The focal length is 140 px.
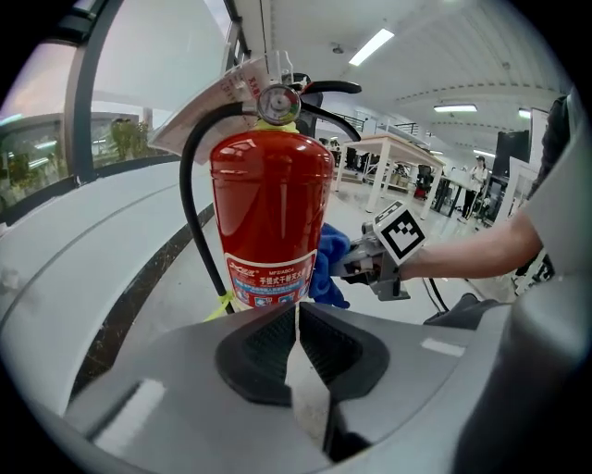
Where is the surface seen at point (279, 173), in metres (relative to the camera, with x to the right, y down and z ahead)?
(-0.010, -0.044, 0.096)

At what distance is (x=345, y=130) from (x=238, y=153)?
0.420ft

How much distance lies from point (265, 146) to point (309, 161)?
3.4 centimetres

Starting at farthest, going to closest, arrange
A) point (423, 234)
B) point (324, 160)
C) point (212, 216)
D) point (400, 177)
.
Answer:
point (400, 177) > point (212, 216) > point (423, 234) > point (324, 160)

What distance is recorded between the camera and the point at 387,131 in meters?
3.156

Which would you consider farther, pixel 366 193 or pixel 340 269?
pixel 366 193

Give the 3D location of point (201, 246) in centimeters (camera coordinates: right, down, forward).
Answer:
(-11.7, 1.6, 15.7)

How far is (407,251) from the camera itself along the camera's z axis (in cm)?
16.5

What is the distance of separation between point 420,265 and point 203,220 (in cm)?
97.0

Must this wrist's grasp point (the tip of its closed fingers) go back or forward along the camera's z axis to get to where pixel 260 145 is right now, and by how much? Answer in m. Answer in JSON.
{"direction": "back", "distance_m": 0.019}

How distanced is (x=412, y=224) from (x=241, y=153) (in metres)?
0.219

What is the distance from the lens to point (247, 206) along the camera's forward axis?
10.7 centimetres

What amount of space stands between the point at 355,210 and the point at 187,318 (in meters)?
1.447

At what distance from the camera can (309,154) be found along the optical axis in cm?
9.8

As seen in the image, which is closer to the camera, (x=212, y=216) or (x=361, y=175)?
(x=212, y=216)

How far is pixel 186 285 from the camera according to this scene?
406 mm

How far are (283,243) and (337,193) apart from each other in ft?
6.747

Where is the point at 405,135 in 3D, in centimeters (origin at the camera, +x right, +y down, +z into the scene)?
(344.8, -304.9, 307.8)

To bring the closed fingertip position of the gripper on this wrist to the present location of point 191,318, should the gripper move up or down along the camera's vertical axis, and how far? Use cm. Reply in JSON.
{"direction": "down", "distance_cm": 19.1}

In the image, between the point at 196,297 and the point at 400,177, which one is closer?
the point at 196,297

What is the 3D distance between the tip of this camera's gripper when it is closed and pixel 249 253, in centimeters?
6.3

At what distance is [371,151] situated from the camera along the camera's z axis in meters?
1.655

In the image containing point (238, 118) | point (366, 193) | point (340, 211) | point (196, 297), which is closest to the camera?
point (238, 118)

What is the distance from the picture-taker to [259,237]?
11.9 cm

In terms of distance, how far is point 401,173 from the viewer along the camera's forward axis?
11.915 feet

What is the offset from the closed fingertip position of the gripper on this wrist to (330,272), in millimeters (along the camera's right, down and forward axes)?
(54, 12, 116)

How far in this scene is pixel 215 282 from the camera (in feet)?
0.601
